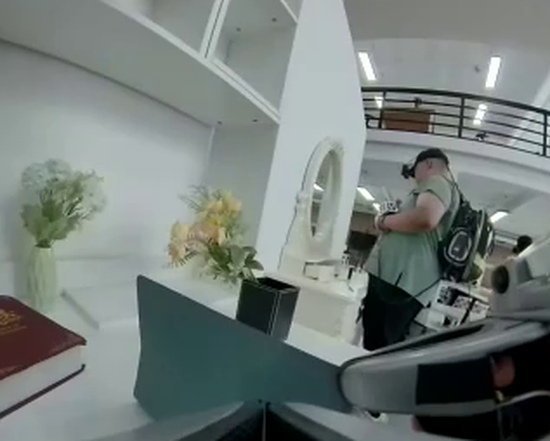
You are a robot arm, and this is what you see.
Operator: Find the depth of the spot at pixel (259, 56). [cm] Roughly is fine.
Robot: about 76 cm
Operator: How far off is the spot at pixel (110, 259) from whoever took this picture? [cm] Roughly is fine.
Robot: about 56 cm
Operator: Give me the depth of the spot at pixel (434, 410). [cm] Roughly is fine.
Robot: about 9 cm
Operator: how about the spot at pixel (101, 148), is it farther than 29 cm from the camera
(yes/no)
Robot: yes
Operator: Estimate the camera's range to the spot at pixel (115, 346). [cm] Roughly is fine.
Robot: about 33 cm
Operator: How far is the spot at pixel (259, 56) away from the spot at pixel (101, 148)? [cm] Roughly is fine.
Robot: about 52 cm
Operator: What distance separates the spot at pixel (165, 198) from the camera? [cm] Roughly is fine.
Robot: about 69 cm
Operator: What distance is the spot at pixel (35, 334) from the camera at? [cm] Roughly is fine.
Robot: about 24 cm
